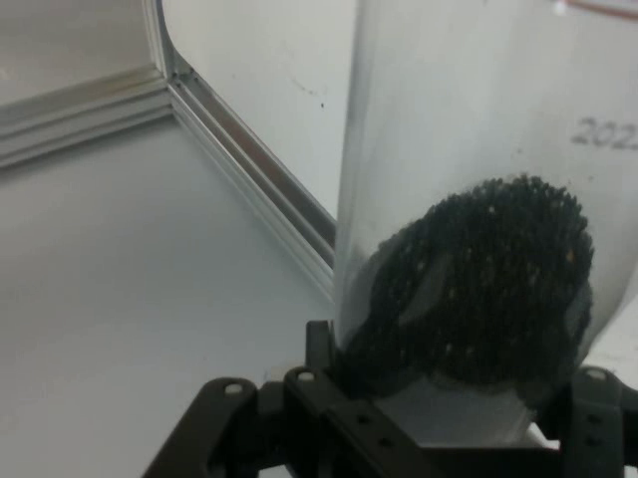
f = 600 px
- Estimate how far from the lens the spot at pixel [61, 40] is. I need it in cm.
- approx. 107.9 cm
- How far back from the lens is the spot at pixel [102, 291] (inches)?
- approx. 28.5 in
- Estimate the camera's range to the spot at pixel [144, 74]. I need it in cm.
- approx. 95.5 cm
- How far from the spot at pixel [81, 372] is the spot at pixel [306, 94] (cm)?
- approx. 39.1 cm
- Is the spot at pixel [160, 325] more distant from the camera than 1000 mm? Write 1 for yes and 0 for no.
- 0
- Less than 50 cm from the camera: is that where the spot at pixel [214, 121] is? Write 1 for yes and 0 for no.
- 0
